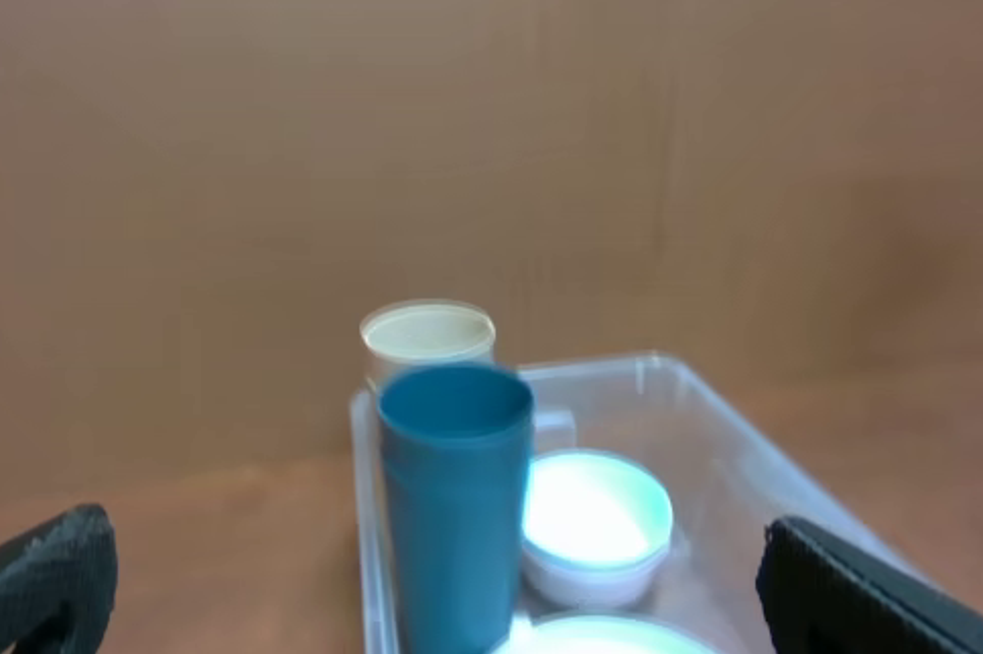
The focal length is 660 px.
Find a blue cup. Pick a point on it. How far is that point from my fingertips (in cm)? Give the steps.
Where the fingertips would meet: at (436, 540), depth ≈ 9.5 cm
Blue cup: at (455, 407), depth ≈ 40.7 cm
Ahead = object depth - fingertip depth = 40.7 - 9.5 = 31.2 cm
Right of the fingertips ≈ 0.9 cm
Down from the fingertips ≈ 2.8 cm
Straight-line distance = √(ahead² + right² + down²) = √(31.2² + 0.9² + 2.8²) = 31.3 cm
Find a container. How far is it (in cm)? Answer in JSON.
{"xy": [628, 405], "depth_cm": 56.3}
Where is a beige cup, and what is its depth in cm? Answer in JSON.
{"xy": [425, 332], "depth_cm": 48.5}
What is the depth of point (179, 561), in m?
0.551
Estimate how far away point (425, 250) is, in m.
0.640
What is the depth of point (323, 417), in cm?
68.1
